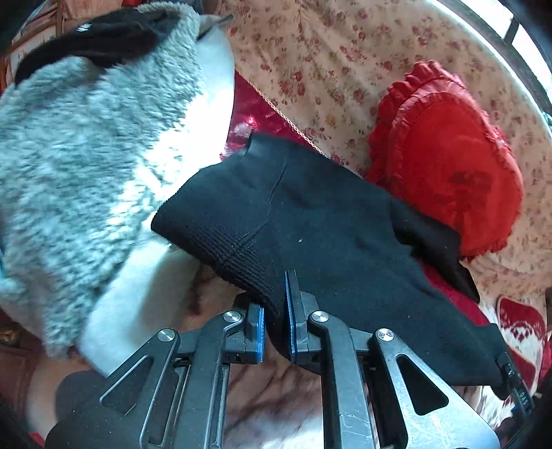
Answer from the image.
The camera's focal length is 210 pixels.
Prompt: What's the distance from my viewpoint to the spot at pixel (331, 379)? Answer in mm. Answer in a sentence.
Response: The camera sees the spot at pixel (331, 379) at a depth of 49 millimeters.

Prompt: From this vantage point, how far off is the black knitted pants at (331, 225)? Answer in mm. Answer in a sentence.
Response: The distance between the lens and the black knitted pants at (331, 225) is 198 millimeters.

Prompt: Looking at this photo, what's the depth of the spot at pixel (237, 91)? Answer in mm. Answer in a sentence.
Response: The distance from the camera to the spot at pixel (237, 91) is 284 millimeters.

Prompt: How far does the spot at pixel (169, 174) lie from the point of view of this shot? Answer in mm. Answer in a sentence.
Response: In camera coordinates, the spot at pixel (169, 174) has a depth of 185 millimeters.

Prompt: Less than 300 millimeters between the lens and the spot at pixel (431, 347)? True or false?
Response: True

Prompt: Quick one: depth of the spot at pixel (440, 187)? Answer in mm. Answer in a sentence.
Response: The camera sees the spot at pixel (440, 187) at a depth of 277 millimeters.

